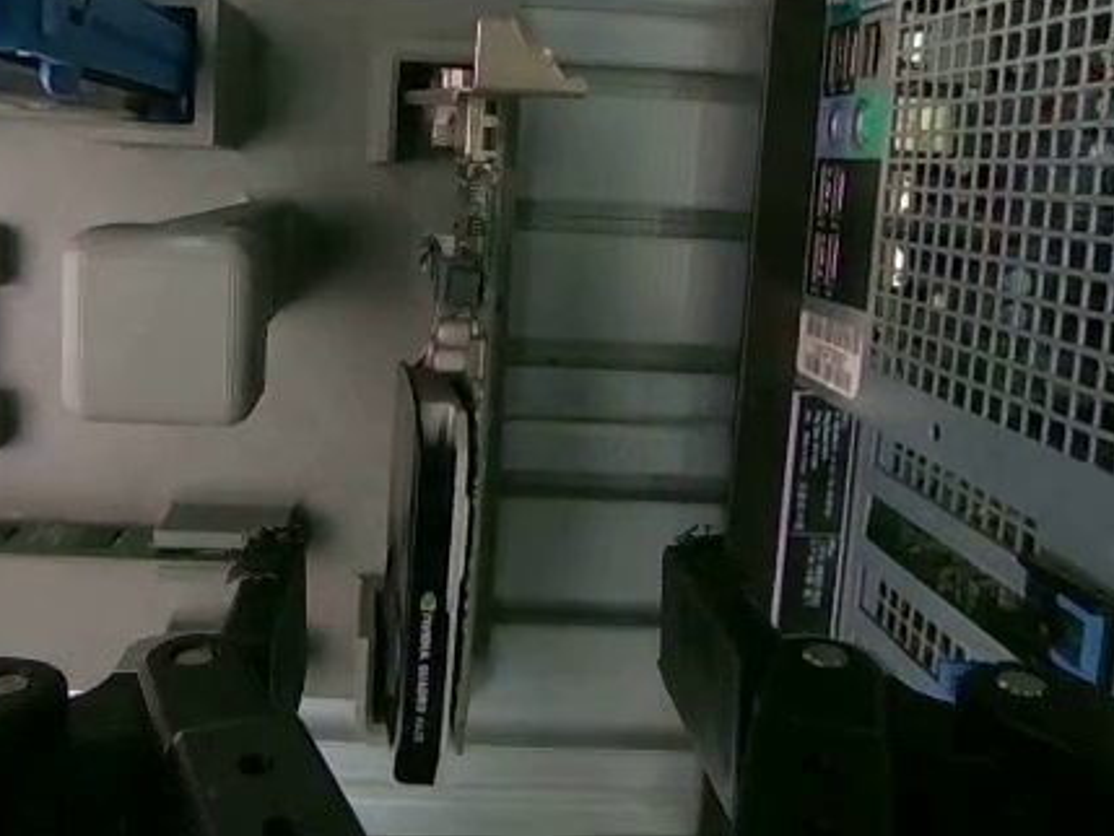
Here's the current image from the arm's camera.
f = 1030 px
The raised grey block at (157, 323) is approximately 0.030 metres in width.
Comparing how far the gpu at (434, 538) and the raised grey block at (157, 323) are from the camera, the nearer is the raised grey block.
